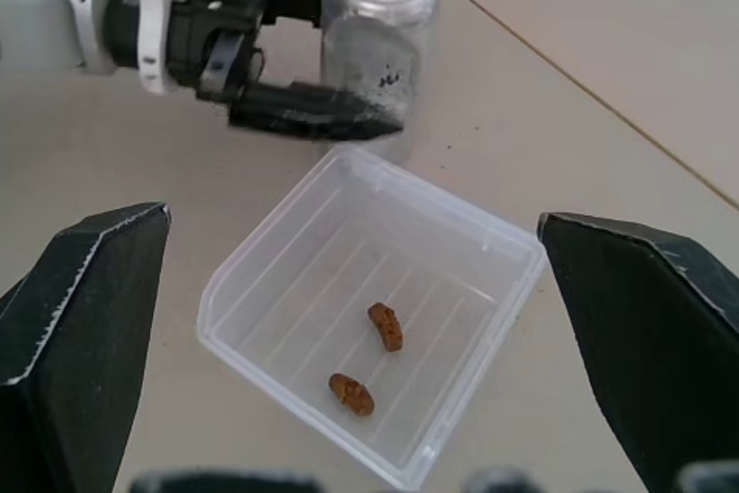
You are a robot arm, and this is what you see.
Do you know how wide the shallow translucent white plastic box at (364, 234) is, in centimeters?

About 9.9 cm.

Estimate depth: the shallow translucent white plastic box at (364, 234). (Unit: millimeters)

It's roughly 295 mm from the lens.

